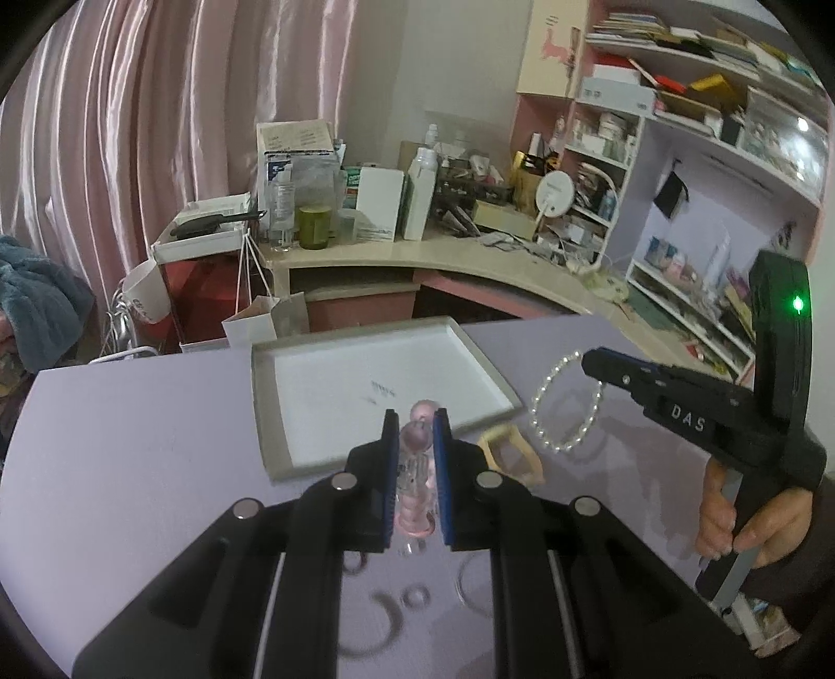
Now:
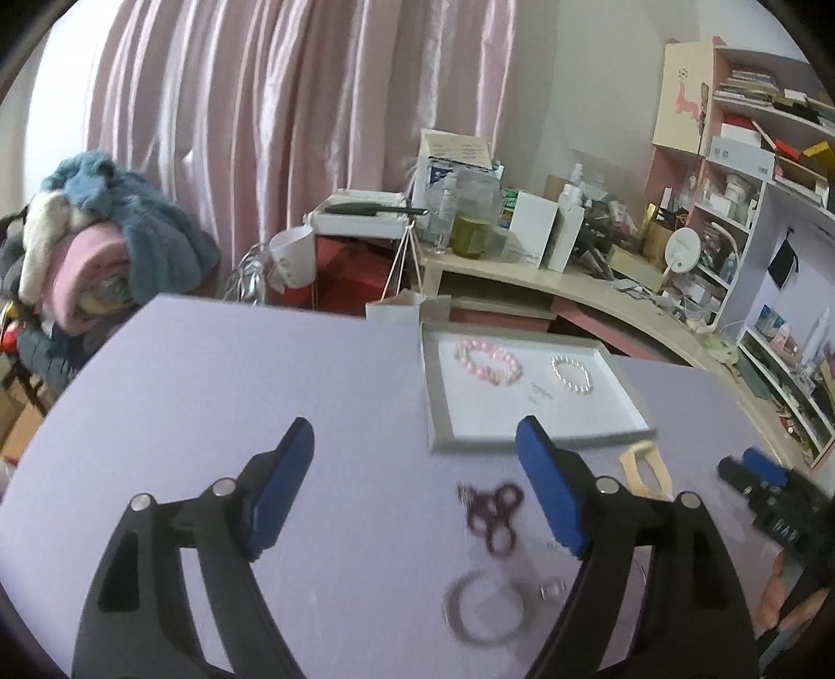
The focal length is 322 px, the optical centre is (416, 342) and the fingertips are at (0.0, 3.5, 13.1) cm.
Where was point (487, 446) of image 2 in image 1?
[330, 466]
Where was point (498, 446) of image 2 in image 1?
[341, 464]
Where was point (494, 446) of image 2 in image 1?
[338, 464]
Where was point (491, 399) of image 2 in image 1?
[332, 411]
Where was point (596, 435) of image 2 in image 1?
[452, 426]
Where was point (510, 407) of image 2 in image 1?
[353, 415]
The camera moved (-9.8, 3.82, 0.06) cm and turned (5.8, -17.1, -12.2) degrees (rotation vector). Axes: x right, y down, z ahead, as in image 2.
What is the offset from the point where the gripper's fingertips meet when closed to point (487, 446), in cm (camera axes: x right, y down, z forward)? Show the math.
In image 1: (330, 466)
Lens distortion: too large to triangulate
Depth: about 28.5 cm
Right of the camera: about 6.7 cm
Down from the camera: about 9.8 cm
From the fingertips = (right, down, depth) - fingertips = (6.7, 9.8, 28.5) - (0.0, 3.5, 13.1) = (6.7, 6.3, 15.4) cm
Between the fingers? no
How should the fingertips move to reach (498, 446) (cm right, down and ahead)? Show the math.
In image 1: (341, 464)
Lens distortion: too large to triangulate
Depth: about 28.7 cm
Right of the camera: about 7.8 cm
Down from the camera: about 9.9 cm
From the fingertips = (right, down, depth) - fingertips = (7.8, 9.9, 28.7) - (0.0, 3.5, 13.1) = (7.8, 6.4, 15.6) cm
Between the fingers? no
